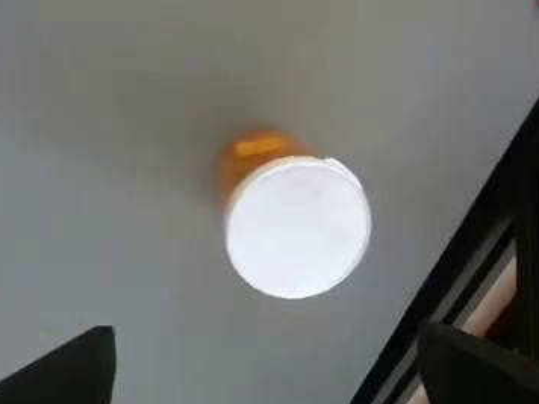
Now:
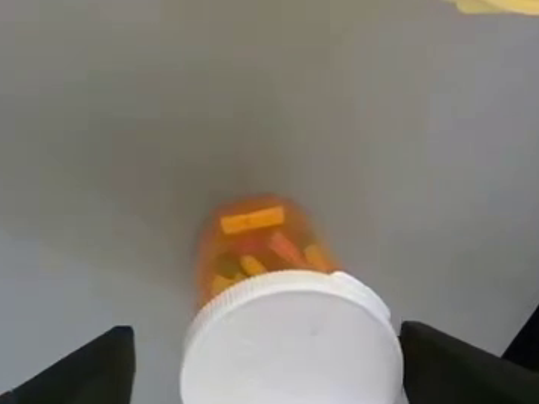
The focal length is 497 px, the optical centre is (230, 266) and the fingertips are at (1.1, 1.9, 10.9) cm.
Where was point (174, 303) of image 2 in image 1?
[200, 213]
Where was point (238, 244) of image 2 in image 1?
[250, 162]
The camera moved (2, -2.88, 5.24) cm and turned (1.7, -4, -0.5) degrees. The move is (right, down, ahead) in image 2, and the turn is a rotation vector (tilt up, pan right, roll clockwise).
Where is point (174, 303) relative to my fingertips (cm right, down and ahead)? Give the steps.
Match in image 1: (200, 213)
Lens distortion: small
Without the rotation = (200, 213) rotated by (-1.7, 4, 0.5) degrees = (235, 228)
Disparity in y = 228 − 303 = -75 px
Pixels from centre = 228 − 266 = -38 px
Depth = (focal length × move down − pixels from centre × move ahead) / disparity = (497 × (-2.88) − (-38) × 5.24) / (-75) = (-1431.36 − (-199.12)) / (-75) = -1232.24 / (-75) = 16.4 cm
Right of the camera = (x − centre x) × depth / focal length = (174 − 230) × 16.4 / 497 = -1.8 cm
Down from the camera = (y − centre y) × depth / focal length = (303 − 266) × 16.4 / 497 = 1.2 cm
Offset = (right, down, depth) − fingertips = (-1.8, 1.2, 16.4) − (1.1, 1.9, 10.9) = (-2.9, -0.7, 5.5) cm
Is that point where the fingertips would close? no
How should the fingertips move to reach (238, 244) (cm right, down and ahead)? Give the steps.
Match in image 1: (250, 162)
Lens distortion: small
Without the rotation = (250, 162) rotated by (-1.7, 4, 0.5) degrees = (286, 177)
Disparity in y = 177 − 244 = -67 px
Pixels from centre = 177 − 266 = -89 px
Depth = (focal length × move down − pixels from centre × move ahead) / disparity = (497 × (-2.88) − (-89) × 5.24) / (-67) = (-1431.36 − (-466.36)) / (-67) = -965 / (-67) = 14.4 cm
Right of the camera = (x − centre x) × depth / focal length = (238 − 230) × 14.4 / 497 = 0.2 cm
Down from the camera = (y − centre y) × depth / focal length = (244 − 266) × 14.4 / 497 = -0.6 cm
Offset = (right, down, depth) − fingertips = (0.2, -0.6, 14.4) − (1.1, 1.9, 10.9) = (-0.9, -2.5, 3.5) cm
Is that point where the fingertips would close? no
